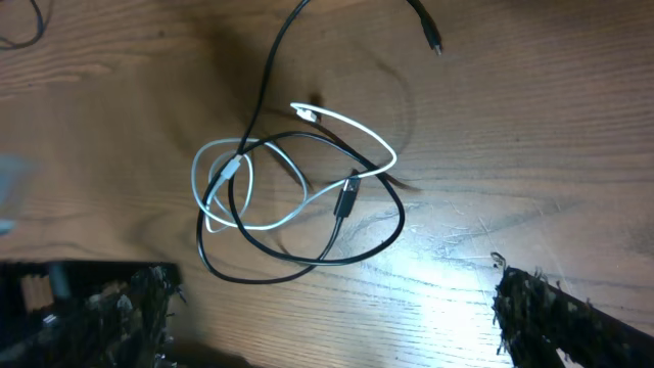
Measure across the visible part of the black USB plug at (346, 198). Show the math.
Real span: about 4.1 cm
Opposite edges: (340, 217), (353, 177)
Apparent span = sqrt((353 - 340)^2 + (217 - 177)^2) = 42 px
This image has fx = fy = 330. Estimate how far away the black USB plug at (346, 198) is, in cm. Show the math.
Distance from the camera = focal length * real span / apparent span = 330 * 4.1 / 42 = 32.2 cm
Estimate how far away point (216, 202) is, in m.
0.382
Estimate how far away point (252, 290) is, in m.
0.384
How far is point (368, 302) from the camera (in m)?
0.329
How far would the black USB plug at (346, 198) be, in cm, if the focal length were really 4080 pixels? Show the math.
Distance from the camera = focal length * real span / apparent span = 4080 * 4.1 / 42 = 398.3 cm
